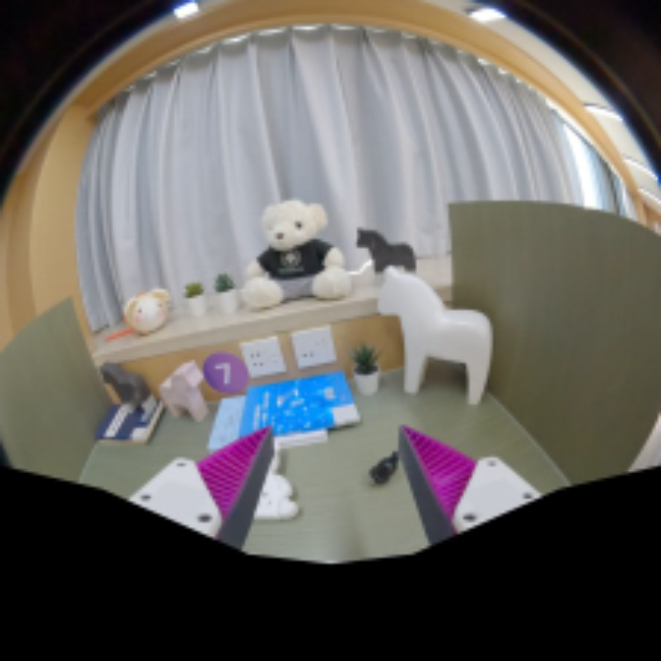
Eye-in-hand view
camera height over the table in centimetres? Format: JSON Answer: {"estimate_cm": 36}
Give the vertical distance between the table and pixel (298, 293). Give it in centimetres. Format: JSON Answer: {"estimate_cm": 22}
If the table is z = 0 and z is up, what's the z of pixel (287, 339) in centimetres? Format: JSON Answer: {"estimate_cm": 14}
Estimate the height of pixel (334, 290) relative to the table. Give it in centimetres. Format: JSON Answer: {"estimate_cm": 22}
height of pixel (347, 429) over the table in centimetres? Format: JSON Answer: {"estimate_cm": 0}
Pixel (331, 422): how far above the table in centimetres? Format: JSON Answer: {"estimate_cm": 3}
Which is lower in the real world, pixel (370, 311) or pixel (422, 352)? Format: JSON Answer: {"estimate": "pixel (422, 352)"}
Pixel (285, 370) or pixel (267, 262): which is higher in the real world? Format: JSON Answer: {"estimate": "pixel (267, 262)"}
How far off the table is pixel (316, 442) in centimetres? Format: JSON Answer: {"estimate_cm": 0}
